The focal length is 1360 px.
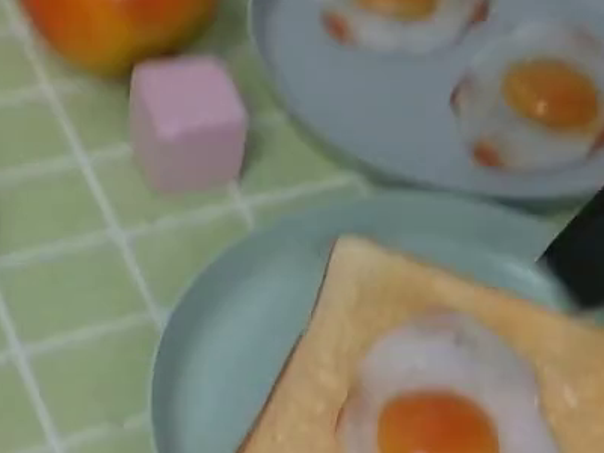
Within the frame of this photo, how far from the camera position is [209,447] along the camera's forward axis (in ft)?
1.410

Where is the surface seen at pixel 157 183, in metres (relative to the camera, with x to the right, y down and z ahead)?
(-0.053, -0.016, 0.499)

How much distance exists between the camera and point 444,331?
449 millimetres

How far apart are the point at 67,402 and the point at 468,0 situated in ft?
0.869

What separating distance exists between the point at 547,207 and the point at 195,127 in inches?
5.46

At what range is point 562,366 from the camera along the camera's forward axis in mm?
449

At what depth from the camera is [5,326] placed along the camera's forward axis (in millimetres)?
455

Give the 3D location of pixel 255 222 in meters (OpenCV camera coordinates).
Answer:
(-0.017, -0.001, 0.502)

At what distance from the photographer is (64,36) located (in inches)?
19.87

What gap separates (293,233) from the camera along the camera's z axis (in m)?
0.478

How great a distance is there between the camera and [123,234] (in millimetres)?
489

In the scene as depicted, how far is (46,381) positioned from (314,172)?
13.8 cm

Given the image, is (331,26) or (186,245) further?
(331,26)

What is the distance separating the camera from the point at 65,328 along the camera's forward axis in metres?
0.458

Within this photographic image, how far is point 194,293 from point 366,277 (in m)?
0.059

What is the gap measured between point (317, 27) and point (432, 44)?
49 mm

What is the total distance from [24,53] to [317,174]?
12.9 centimetres

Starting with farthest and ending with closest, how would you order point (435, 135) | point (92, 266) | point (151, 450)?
point (435, 135), point (92, 266), point (151, 450)

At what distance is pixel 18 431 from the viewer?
42.9cm

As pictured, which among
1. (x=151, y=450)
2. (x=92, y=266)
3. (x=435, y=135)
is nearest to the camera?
(x=151, y=450)

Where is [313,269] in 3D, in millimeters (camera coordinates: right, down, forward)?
(4, 15, 482)

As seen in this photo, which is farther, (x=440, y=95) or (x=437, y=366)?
(x=440, y=95)

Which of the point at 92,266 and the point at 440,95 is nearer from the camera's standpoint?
the point at 92,266
